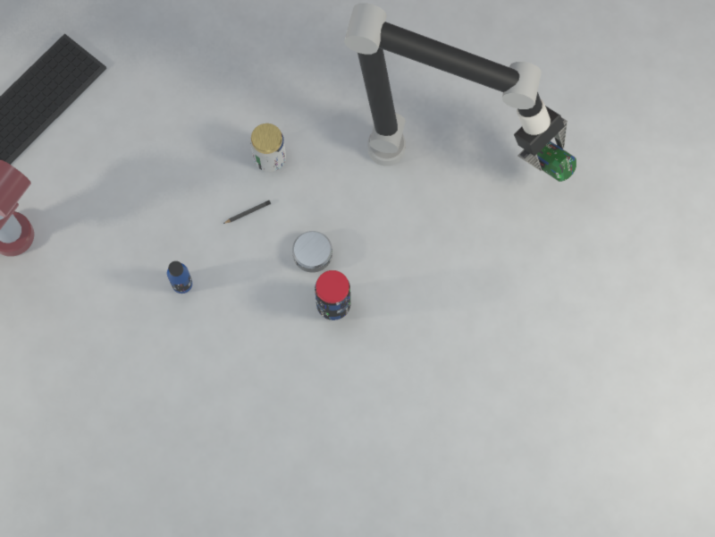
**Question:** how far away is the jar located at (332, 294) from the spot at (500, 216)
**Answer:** 1.5 ft

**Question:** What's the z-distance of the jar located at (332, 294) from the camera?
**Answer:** 8.4 ft

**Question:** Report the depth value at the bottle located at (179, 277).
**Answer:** 8.6 ft

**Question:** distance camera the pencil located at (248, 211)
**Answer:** 9.0 ft

